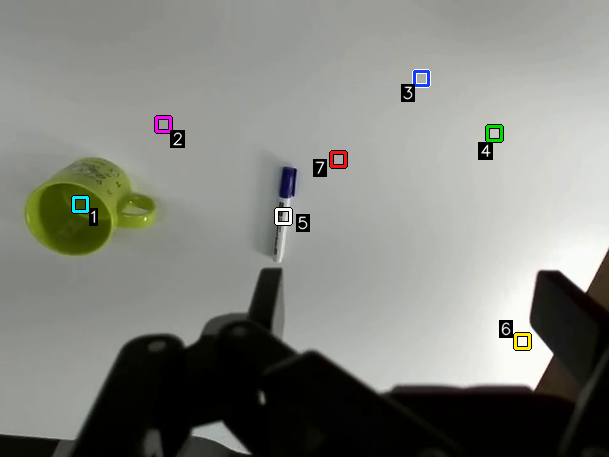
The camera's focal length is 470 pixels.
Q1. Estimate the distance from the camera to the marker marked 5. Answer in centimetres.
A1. Around 60.6 cm.

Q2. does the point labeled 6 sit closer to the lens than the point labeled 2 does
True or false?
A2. false

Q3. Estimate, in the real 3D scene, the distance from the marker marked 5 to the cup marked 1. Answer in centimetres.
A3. approx 24.7 cm

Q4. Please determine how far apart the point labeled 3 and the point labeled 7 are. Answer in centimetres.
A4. Approximately 14.0 cm.

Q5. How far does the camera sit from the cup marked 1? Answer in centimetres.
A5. About 58.0 cm from the camera.

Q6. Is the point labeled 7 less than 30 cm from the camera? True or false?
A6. false

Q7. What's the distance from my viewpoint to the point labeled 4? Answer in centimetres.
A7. The point labeled 4 sits about 60.2 cm away.

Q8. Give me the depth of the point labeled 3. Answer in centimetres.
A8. It's about 56.6 cm away.

